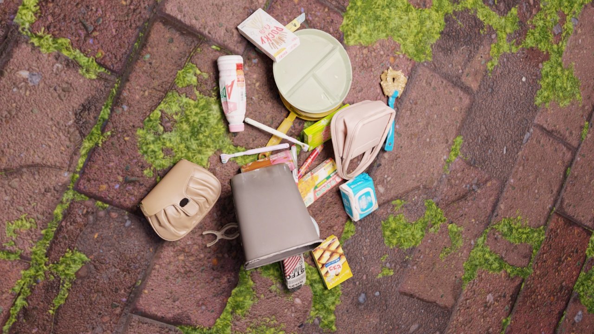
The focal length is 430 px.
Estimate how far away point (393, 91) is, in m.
1.262
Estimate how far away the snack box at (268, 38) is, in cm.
111.8
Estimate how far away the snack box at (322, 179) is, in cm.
123.5
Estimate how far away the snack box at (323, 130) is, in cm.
121.3
